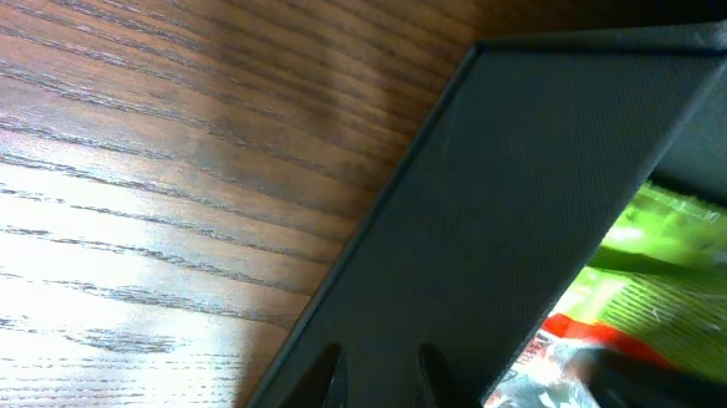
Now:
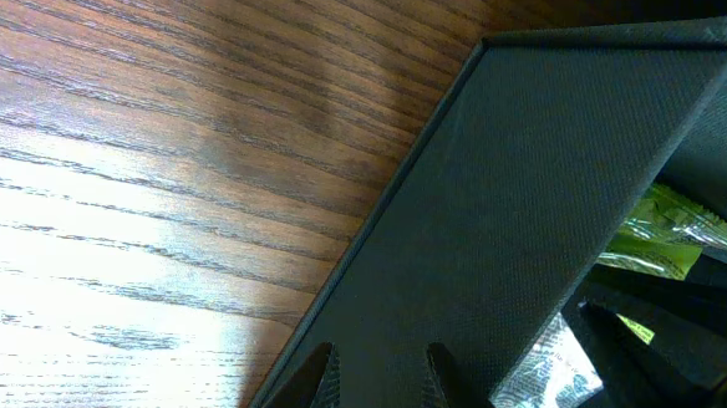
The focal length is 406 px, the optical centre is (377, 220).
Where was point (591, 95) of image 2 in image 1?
[584, 98]
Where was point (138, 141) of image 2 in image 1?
[133, 144]
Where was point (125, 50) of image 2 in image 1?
[118, 54]
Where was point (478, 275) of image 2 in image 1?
[472, 277]
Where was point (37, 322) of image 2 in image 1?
[32, 326]
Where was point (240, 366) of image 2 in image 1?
[237, 368]
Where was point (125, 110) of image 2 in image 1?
[119, 113]
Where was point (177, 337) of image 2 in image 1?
[173, 340]
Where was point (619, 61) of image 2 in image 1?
[610, 65]
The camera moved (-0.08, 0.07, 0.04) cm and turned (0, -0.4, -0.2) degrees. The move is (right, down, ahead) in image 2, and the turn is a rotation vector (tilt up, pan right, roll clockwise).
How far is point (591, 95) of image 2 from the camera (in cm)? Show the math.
Match in image 1: (584, 98)
Lens distortion: small
Corrected for the turn = (584, 98) rotated by (0, 0.4, 0.2) degrees = (588, 98)
Parallax in x = 588 − 591 = -3 px, too small to triangulate
Depth ≈ 9.6 cm
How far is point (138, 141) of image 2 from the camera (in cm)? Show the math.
Match in image 1: (133, 144)
Lens distortion: small
Corrected for the turn = (133, 144) rotated by (0, 0.4, 0.2) degrees = (137, 143)
Parallax in y = 143 − 141 = 2 px, too small to triangulate
Depth ≈ 11.5 cm
